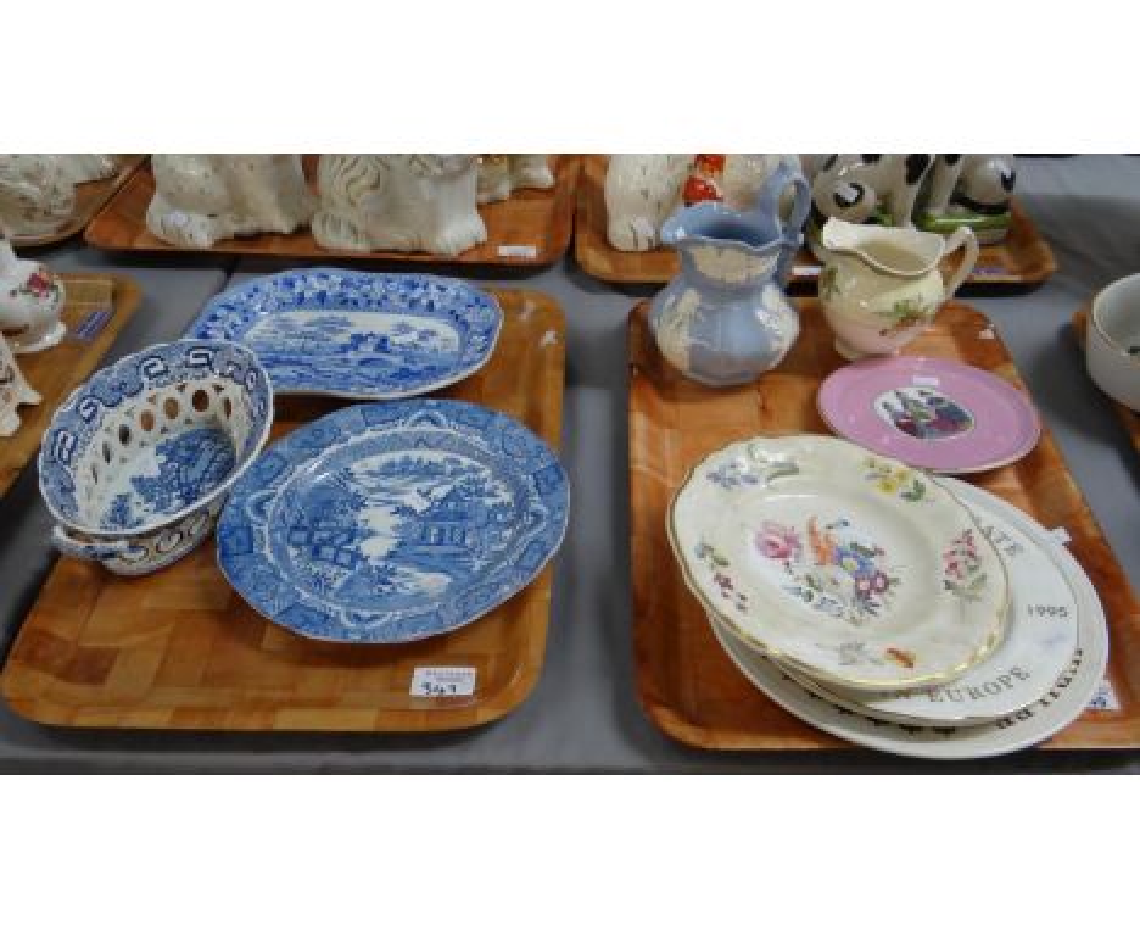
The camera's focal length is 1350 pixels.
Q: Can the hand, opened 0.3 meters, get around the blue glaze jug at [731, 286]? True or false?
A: true
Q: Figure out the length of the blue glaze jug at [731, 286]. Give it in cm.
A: Best guess, 17.2 centimeters.
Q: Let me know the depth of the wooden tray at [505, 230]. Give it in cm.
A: Depth: 122.7 centimeters.
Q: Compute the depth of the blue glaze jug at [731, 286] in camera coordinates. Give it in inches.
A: Approximately 38.3 inches.
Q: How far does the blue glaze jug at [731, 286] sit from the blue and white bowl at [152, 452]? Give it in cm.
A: Straight line: 43.5 centimeters.
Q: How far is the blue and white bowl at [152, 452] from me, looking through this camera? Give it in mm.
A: Its depth is about 969 millimeters.
